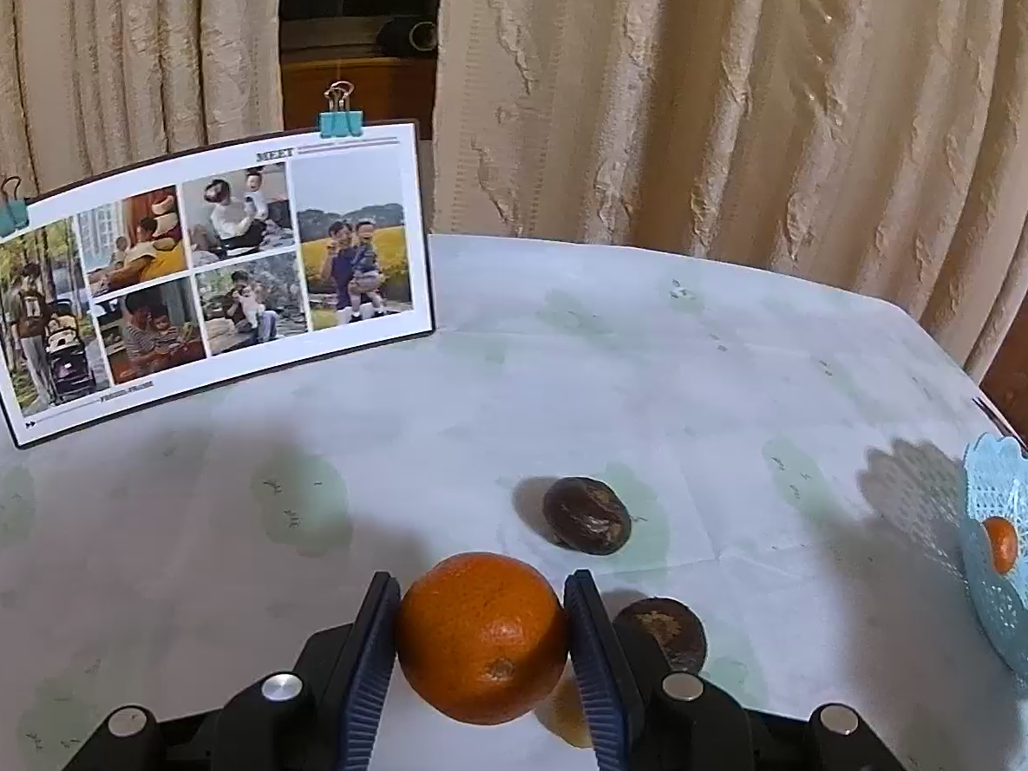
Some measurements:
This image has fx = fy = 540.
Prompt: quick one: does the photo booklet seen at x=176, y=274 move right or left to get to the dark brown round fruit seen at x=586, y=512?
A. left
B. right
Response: B. right

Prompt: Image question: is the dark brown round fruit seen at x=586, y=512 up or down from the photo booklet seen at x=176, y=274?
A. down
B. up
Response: A. down

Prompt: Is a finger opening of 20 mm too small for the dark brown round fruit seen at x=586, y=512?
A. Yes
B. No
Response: A. Yes

